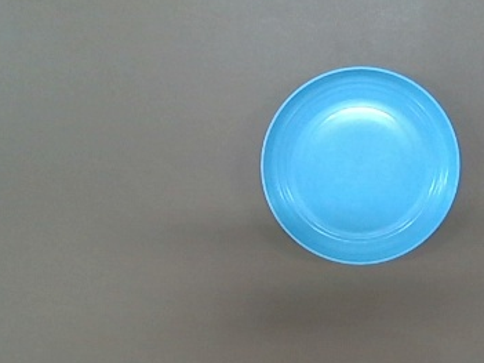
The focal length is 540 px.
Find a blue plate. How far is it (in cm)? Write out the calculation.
Position in the image: (360, 162)
Edges: (262, 165), (458, 165)
Span in the image = 458 - 262 = 196 px
Real span ≈ 19.4 cm
Depth = focal length * real span / span in the image = 540 * 19.4 / 196 = 53.4 cm
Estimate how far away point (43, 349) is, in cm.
61.8
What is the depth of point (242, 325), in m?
0.60
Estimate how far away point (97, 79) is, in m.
0.55
